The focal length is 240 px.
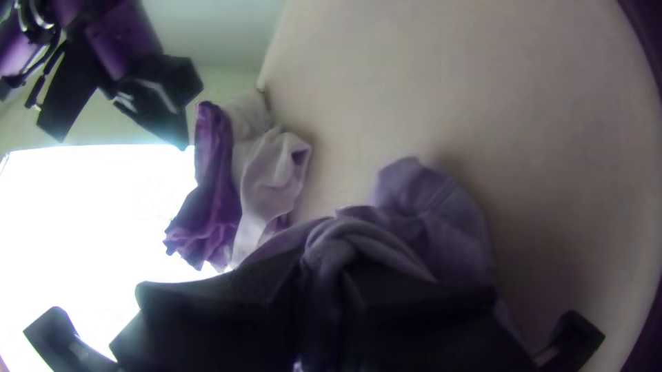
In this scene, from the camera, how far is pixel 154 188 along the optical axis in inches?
27.72

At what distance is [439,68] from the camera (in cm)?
12.5

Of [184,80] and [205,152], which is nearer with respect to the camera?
[184,80]

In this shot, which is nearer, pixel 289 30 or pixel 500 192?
pixel 500 192

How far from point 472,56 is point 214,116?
1.314 feet

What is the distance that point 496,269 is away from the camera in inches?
3.84

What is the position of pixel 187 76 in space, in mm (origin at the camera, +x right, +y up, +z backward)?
(-62, 56, -94)

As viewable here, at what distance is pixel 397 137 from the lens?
163 millimetres

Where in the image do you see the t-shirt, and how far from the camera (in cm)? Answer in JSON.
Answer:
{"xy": [442, 213], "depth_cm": 11.6}

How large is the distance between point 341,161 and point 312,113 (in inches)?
3.30

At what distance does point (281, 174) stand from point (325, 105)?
0.089m

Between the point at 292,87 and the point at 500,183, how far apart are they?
0.289 m

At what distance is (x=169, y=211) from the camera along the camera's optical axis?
2.245 feet

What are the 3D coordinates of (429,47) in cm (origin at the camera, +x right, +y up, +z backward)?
(8.0, 9.9, -12.9)

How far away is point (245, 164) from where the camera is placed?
27.4 centimetres

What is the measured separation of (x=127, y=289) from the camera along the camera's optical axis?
18.68 inches

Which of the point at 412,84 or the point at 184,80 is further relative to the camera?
the point at 412,84

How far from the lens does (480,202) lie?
10.9 centimetres
